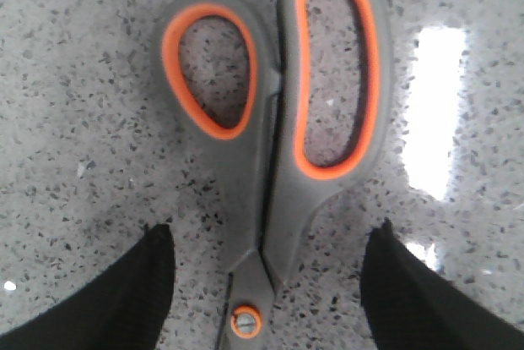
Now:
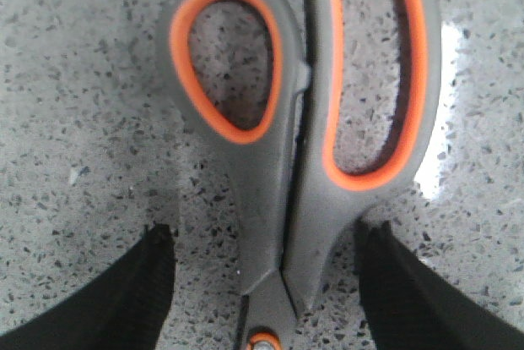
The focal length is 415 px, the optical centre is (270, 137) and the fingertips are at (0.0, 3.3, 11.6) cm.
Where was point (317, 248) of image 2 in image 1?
[290, 230]
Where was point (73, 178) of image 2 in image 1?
[81, 172]
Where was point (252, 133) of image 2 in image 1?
[233, 130]
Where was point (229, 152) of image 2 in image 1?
[214, 147]
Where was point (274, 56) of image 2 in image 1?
[251, 64]
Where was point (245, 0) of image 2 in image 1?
[226, 16]
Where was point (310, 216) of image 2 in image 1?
[283, 202]
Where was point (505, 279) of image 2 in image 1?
[460, 259]
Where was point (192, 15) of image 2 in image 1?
[181, 30]
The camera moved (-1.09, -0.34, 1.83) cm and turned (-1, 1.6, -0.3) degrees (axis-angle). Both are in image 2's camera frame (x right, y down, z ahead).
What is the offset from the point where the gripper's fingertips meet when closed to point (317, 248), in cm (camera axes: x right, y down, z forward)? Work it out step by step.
Same point in image 1: (290, 230)
Lens distortion: small
With the camera's turn undone = (290, 230) rotated by (1, -1.6, 0.3) degrees = (278, 222)
Shift in x = 278 - 317 = -39 px
Pixels from centre = 278 - 270 = 8 px
Depth = (focal length · move right - pixels from centre · move ahead) / shift = (415 · (-1.09) - 8 · 1.83) / (-39) = (-452.35 - 14.64) / (-39) = -466.99 / (-39) = 12.0 cm
Right of the camera = (x - centre x) · depth / focal length = (317 - 270) · 12.0 / 415 = 1.4 cm
Down from the camera = (y - centre y) · depth / focal length = (248 - 137) · 12.0 / 415 = 3.2 cm
Offset = (right, down, depth) - fingertips = (1.4, 3.2, 12.0) - (0.0, 3.3, 11.6) = (1.4, -0.1, 0.4) cm
Between the fingers? yes
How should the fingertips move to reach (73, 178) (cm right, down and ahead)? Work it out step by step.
Same point in image 1: (81, 172)
Lens distortion: small
With the camera's turn undone = (81, 172) rotated by (1, -1.6, 0.3) degrees = (67, 164)
Shift in y = 164 - 178 = -14 px
Pixels from centre = 164 - 137 = 27 px
Depth = (focal length · move down - pixels from centre · move ahead) / shift = (415 · (-0.34) - 27 · 1.83) / (-14) = (-141.1 - 49.41) / (-14) = -190.51 / (-14) = 13.6 cm
Right of the camera = (x - centre x) · depth / focal length = (73 - 270) · 13.6 / 415 = -6.5 cm
Down from the camera = (y - centre y) · depth / focal length = (178 - 137) · 13.6 / 415 = 1.3 cm
Offset = (right, down, depth) - fingertips = (-6.5, 1.3, 13.6) - (0.0, 3.3, 11.6) = (-6.5, -2.0, 2.0) cm
Between the fingers? no
